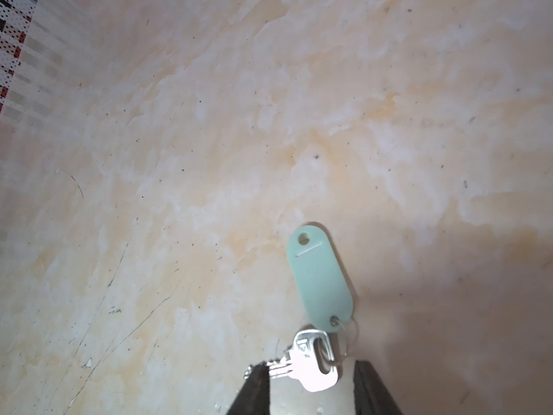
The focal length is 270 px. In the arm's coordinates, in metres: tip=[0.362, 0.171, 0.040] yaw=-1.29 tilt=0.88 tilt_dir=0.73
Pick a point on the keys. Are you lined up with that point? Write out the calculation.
Keys: at (312, 363)
Going straight down, the gripper lands at: (334, 373)
Offset right in the picture ≈ -0.011 m
Offset up in the picture ≈ 0.003 m
Picture right, in the arm's axes = (cos(yaw), sin(yaw)) = (cos(-1.29), sin(-1.29)) = (0.277, -0.961)
Picture up, in the arm's axes = (-sin(yaw), cos(yaw)) = (0.961, 0.277)
Move = offset right × picture right + offset up × picture up = -0.011 × (0.277, -0.961) + 0.003 × (0.961, 0.277) = (0.000, 0.011) m
Target = tip + move = (0.362, 0.171) + (0.000, 0.011) = (0.362, 0.182) m
Length of the move = √(0.000² + 0.011²) = 0.011 m
Lined up (within 0.02 m)? 0.011 < 0.02, so yes
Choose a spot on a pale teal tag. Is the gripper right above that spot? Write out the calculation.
Pale teal tag: at (319, 280)
Going straight down, the gripper lands at: (334, 373)
Offset right in the picture ≈ -0.006 m
Offset up in the picture ≈ 0.037 m
Picture right, in the arm's axes = (cos(yaw), sin(yaw)) = (cos(-1.29), sin(-1.29)) = (0.277, -0.961)
Picture up, in the arm's axes = (-sin(yaw), cos(yaw)) = (0.961, 0.277)
Move = offset right × picture right + offset up × picture up = -0.006 × (0.277, -0.961) + 0.037 × (0.961, 0.277) = (0.034, 0.016) m
Target = tip + move = (0.362, 0.171) + (0.034, 0.016) = (0.396, 0.187) m
Length of the move = √(0.034² + 0.016²) = 0.038 m
Lined up (within 0.02 m)? 0.038 ≥ 0.02, so no
